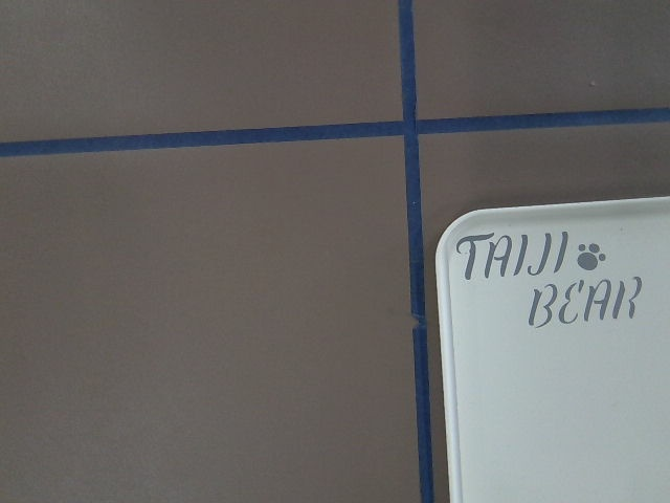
Camera-to-pixel [105, 24] range?
[A] 18.2 cm
[B] 10.0 cm
[C] 60.9 cm
[D] 33.3 cm
D
How long would a straight line from pixel [306, 40] to pixel [69, 479] be?
[A] 35.4 cm
[B] 21.6 cm
A
Depth reading at pixel [306, 40]?
[A] 80.6 cm
[B] 51.9 cm
[C] 33.4 cm
[D] 125.2 cm
C
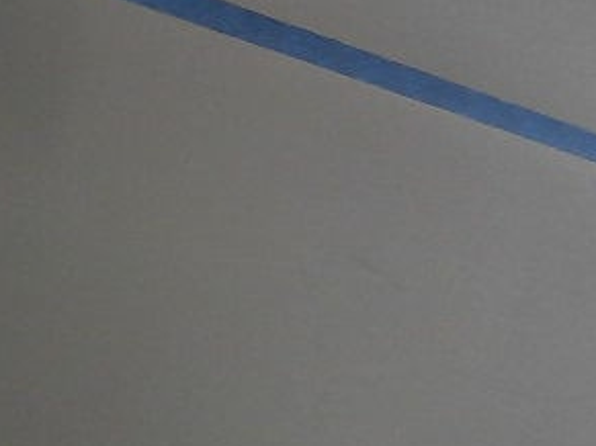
Camera-to-pixel [17, 256] range?
[A] 29.1 cm
[B] 15.7 cm
[C] 8.5 cm
[D] 4.6 cm
A
How long would a straight line from pixel [205, 131] to pixel [375, 48] be?
[A] 6.7 cm
[B] 14.7 cm
[C] 3.1 cm
A
Depth reading at pixel [136, 246]?
[A] 64.4 cm
[B] 44.2 cm
[C] 30.3 cm
C
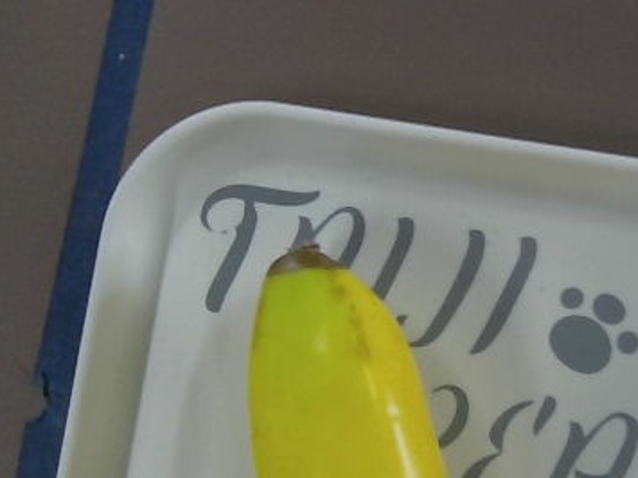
Camera-to-pixel [221, 178] range?
[A] 19.8 cm
[B] 38.7 cm
A
How long would a straight line from pixel [221, 178] to pixel [171, 103] be?
[A] 4.8 cm
[B] 2.3 cm
B
Depth reading at pixel [146, 358]?
[A] 19.8 cm
[B] 12.6 cm
A
